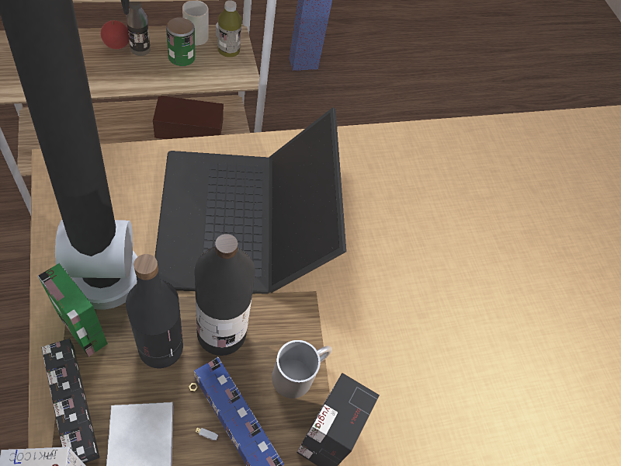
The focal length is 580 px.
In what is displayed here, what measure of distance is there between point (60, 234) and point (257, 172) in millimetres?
436

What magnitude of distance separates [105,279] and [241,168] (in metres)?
0.376

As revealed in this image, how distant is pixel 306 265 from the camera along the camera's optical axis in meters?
1.032

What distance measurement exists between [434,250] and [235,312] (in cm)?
50.1

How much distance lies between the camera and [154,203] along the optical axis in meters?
1.172

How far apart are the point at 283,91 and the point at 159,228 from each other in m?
1.457

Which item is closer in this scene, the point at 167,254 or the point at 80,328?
the point at 80,328

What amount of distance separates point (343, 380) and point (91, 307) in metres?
0.392

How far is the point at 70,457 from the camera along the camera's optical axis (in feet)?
2.418

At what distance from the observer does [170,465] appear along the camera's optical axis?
89.2cm

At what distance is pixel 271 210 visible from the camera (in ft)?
3.879

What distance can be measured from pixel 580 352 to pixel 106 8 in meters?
2.340

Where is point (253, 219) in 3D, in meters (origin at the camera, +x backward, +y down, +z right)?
(-1.171, -0.027, -0.114)

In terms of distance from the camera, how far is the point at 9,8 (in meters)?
0.597

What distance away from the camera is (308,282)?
3.706ft

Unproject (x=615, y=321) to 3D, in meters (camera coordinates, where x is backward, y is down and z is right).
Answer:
(-1.186, 0.179, 0.618)

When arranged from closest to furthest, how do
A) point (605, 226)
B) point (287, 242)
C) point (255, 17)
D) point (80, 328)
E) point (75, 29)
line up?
point (75, 29) < point (80, 328) < point (287, 242) < point (605, 226) < point (255, 17)

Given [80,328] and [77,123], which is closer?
[77,123]

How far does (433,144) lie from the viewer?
54.00 inches

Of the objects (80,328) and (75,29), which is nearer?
(75,29)

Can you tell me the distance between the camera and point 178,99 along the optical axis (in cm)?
183.4

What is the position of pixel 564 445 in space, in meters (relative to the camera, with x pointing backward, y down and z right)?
(-1.033, 0.375, 0.449)

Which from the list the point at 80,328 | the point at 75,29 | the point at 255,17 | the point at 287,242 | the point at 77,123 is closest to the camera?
the point at 75,29
